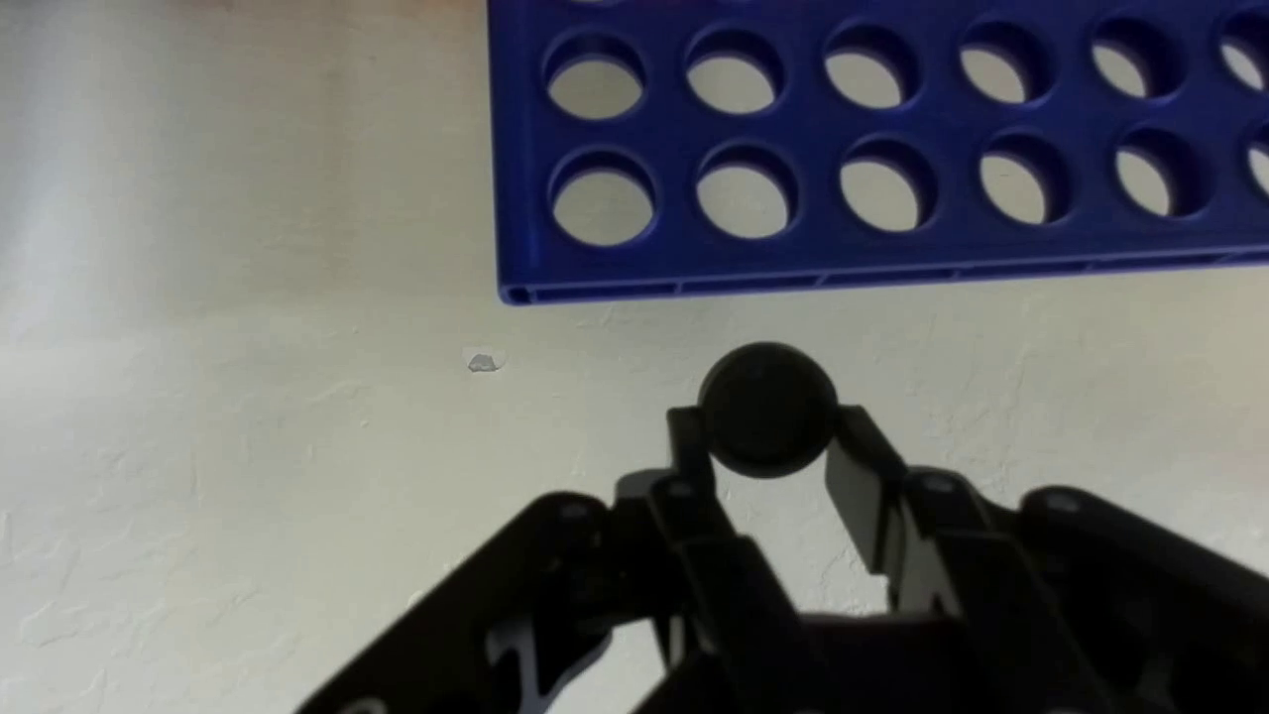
> Can you tell whether the black disc is broader than 2 centimeters? Return a boolean.
true
> Looking at this photo, what's the depth of the black disc in centimetres?
about 15.6 centimeters
> Estimate the distance between the camera and the small chip. (Unit: centimetres)
about 34.8 centimeters
